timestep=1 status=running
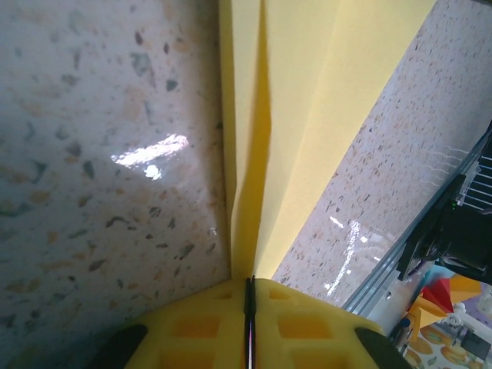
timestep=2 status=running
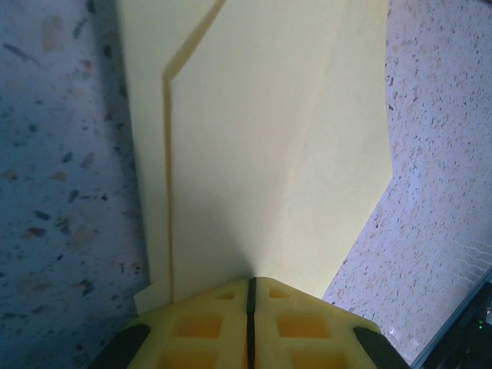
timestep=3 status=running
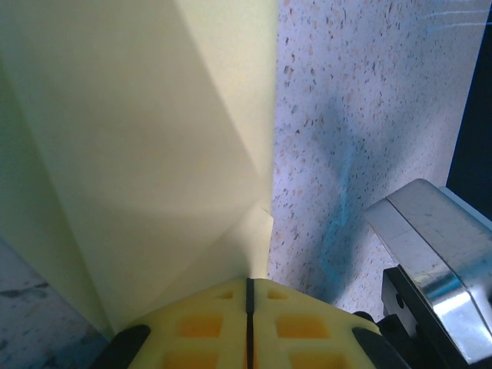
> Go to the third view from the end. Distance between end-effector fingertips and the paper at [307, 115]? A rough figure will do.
The paper at [307, 115] is 6 cm away.
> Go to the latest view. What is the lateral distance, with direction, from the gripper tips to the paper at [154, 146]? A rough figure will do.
2 cm to the left, approximately.
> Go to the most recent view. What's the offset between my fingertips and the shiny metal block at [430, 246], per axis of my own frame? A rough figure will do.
I'd say 5 cm to the right, 2 cm up and 0 cm back.
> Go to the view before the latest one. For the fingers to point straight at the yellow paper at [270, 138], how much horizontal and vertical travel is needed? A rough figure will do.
Move the gripper 1 cm to the right and 5 cm up.
